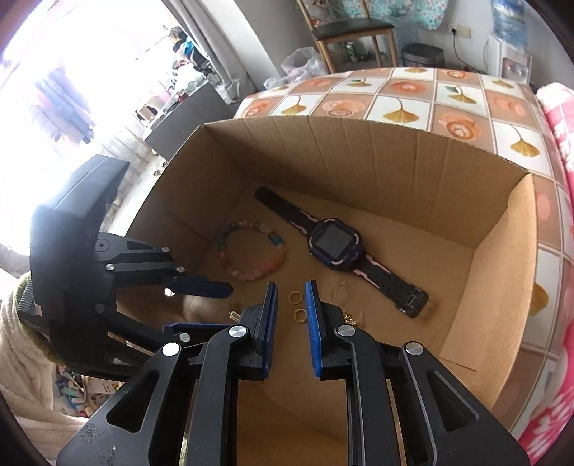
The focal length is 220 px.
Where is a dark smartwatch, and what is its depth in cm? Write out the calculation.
Location: (333, 241)
Edge pixels: (326, 266), (354, 229)
Span in the image = sqrt((354 - 326)^2 + (266 - 229)^2) = 46 px
Real span: about 3.6 cm
Distance from the camera = focal length * real span / span in the image = 220 * 3.6 / 46 = 17.2 cm
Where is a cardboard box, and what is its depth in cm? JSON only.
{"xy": [443, 211], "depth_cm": 12.7}
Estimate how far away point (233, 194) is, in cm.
25.1
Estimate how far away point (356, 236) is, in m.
0.167
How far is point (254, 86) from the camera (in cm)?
136.6
